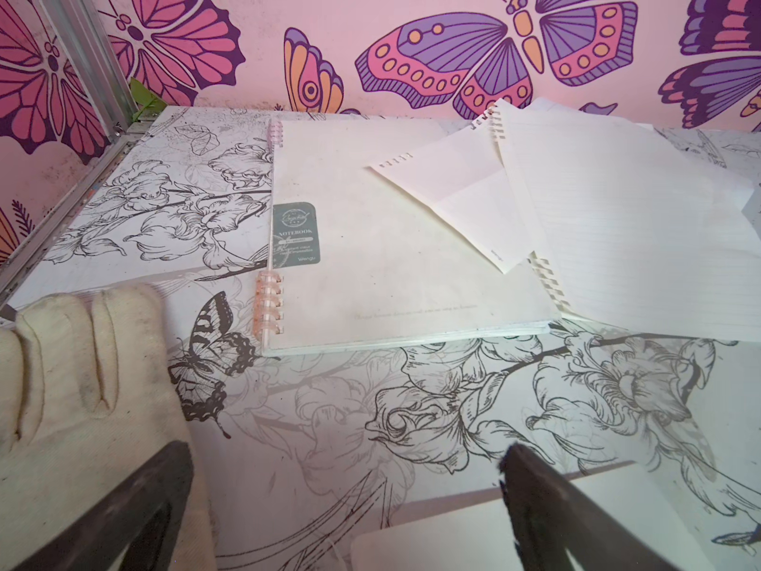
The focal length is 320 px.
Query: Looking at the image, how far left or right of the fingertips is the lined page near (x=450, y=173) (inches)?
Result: 3.7 inches to the right.
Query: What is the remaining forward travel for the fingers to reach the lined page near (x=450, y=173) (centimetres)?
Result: 24.5 centimetres along the approach axis.
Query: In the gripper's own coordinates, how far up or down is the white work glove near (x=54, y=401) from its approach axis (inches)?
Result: Move 1.0 inches down.
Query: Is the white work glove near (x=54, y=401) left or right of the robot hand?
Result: Easy: left.
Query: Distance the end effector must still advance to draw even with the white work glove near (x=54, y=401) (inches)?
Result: Still 1.8 inches.
